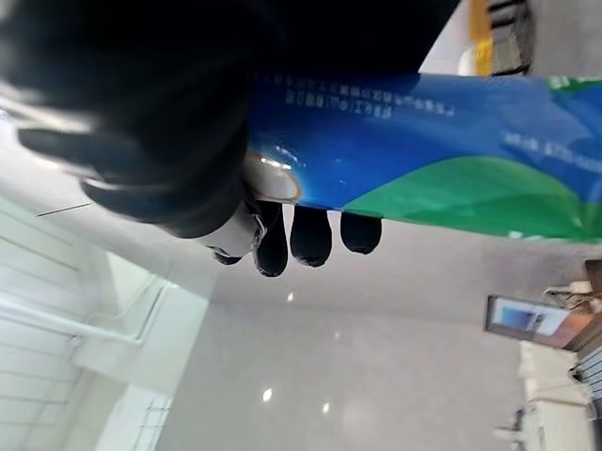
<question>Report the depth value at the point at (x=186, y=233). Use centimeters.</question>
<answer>The camera is 8.9 centimeters from the point at (x=186, y=233).</answer>
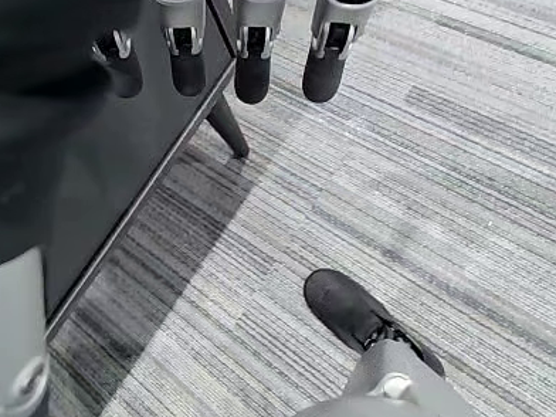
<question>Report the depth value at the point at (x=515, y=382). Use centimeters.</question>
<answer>The camera is 53.9 centimeters from the point at (x=515, y=382).</answer>
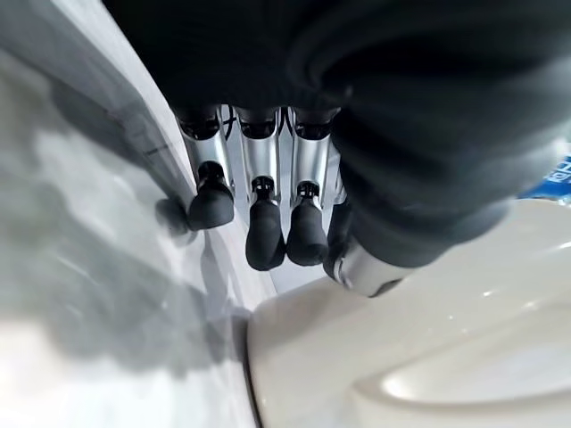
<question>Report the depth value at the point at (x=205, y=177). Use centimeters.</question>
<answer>The camera is 13.5 centimeters from the point at (x=205, y=177).</answer>
